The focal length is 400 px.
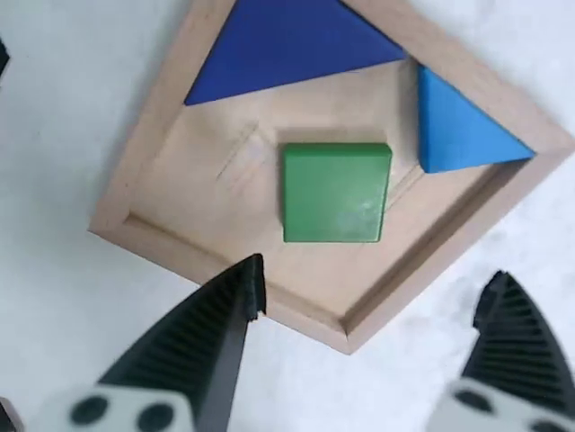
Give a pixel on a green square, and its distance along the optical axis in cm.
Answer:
(336, 191), 14.3 cm

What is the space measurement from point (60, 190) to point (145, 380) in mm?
100

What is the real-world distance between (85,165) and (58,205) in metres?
0.02

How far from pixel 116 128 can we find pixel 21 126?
0.03 meters

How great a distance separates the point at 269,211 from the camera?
0.15m

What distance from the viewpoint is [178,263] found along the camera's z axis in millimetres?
163

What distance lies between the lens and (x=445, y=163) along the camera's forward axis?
0.442 ft

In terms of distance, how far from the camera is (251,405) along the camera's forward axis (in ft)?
0.68

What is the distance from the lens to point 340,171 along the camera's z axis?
0.14 metres

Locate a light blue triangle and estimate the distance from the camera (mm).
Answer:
[458,127], 129 mm

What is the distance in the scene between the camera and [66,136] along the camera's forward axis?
0.14 metres

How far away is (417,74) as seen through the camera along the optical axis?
127 mm

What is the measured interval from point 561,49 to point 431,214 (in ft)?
0.21

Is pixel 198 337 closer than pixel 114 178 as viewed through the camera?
Yes

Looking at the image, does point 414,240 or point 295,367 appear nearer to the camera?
point 414,240

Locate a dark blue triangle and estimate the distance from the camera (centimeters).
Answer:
(287, 40), 11.9 centimeters

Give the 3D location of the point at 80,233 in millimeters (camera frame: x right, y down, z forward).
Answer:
(-86, 7, 162)

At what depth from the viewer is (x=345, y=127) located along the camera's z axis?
13.7 centimetres

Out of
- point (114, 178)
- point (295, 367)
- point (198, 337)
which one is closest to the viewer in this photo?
point (198, 337)

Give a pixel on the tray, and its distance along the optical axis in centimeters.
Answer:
[148, 130], 13.6 centimeters

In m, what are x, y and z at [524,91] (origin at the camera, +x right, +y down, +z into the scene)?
(0.070, -0.039, 0.126)
